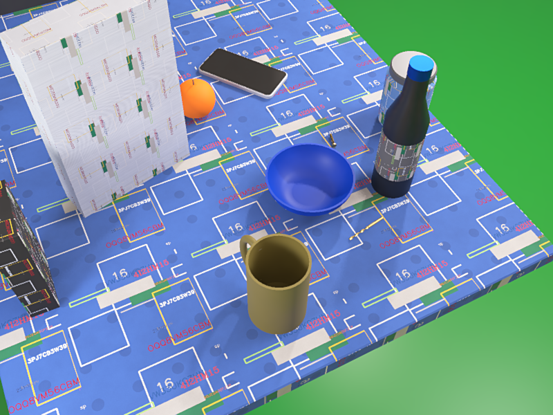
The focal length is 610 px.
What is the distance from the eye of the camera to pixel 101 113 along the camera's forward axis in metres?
0.775

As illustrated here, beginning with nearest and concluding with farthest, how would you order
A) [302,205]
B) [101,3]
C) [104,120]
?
[101,3], [104,120], [302,205]

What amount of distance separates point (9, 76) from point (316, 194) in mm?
584

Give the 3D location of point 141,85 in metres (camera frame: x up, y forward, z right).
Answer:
(0.158, 0.791, -0.175)

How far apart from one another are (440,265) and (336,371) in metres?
0.882

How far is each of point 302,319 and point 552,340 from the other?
120.6 centimetres

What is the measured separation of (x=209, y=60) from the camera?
1.079 m

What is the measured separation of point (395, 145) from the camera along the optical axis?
823 mm

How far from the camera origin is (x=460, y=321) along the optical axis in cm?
173.8

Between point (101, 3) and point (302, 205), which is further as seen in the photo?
point (302, 205)

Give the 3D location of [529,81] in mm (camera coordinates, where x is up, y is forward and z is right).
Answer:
(483, 2350, 973)

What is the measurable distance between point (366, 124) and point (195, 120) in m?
0.280

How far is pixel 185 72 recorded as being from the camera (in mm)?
1071

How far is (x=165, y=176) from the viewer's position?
930mm

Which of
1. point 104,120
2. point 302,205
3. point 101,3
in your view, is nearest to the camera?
point 101,3

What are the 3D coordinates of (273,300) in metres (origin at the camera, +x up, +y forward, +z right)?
(-0.107, 0.705, -0.004)

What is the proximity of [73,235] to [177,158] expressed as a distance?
19.3 centimetres

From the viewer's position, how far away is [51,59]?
67.6 centimetres

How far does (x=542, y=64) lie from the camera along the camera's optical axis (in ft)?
7.912

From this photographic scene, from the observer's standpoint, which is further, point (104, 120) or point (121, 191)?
point (121, 191)

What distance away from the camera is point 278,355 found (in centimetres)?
76.0

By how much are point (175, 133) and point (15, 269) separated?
1.008ft
